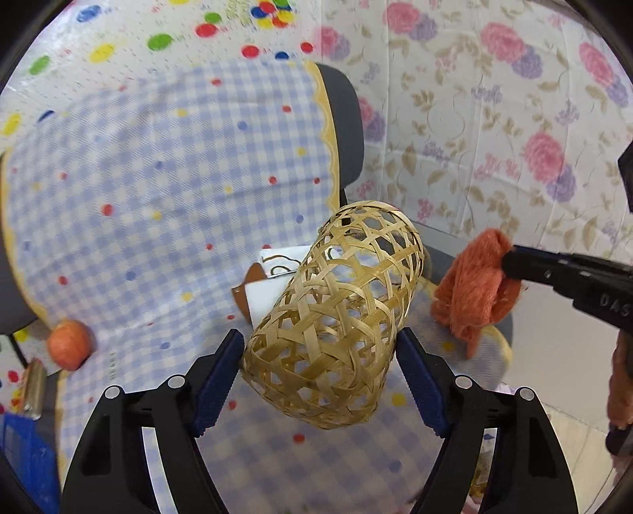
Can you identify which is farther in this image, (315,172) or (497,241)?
(315,172)

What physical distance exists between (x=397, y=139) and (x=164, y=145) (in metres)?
0.53

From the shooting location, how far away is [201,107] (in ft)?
0.85

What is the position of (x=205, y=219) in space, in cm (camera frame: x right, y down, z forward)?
(-16.2, -7.1, 31.7)

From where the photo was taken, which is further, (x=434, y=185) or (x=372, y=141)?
(x=372, y=141)

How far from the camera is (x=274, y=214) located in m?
0.39

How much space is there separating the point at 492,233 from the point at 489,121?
445 millimetres

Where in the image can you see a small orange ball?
[69, 344]

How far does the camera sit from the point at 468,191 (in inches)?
18.89

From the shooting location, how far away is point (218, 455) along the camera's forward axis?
14.4 cm

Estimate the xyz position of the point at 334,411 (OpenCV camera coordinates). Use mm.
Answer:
(6, 56, 84)

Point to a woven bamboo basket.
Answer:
(336, 320)

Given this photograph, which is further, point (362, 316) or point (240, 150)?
point (240, 150)

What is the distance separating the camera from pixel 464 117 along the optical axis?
398 mm

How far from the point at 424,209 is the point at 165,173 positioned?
583mm

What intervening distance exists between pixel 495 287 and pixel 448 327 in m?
0.14

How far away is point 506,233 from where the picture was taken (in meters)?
0.45

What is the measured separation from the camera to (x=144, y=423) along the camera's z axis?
53 millimetres

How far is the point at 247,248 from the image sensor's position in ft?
1.25
